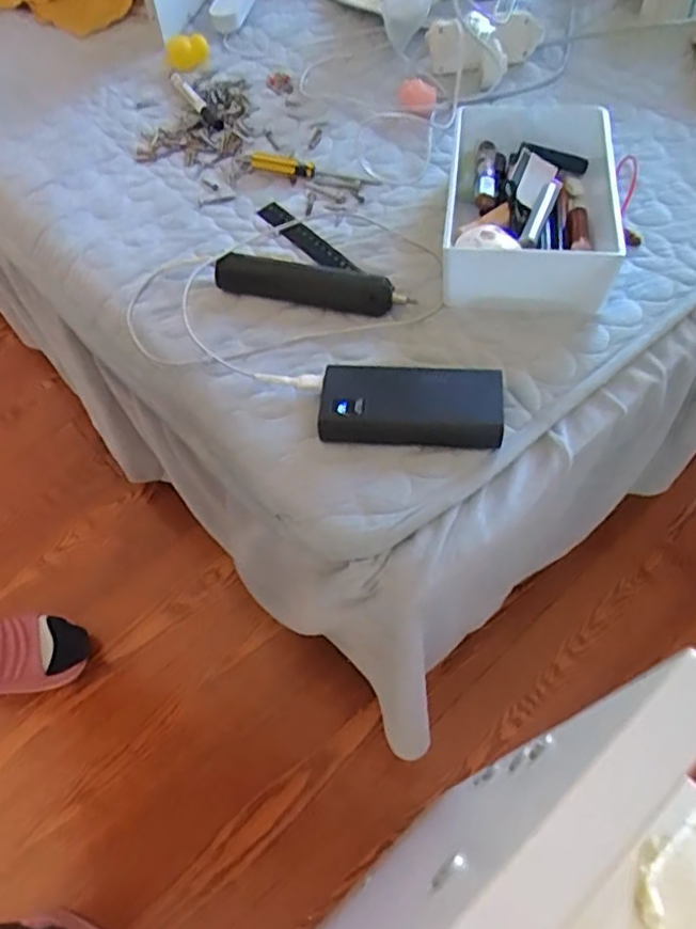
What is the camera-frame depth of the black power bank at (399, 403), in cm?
52.7
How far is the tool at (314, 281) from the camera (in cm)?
60.9
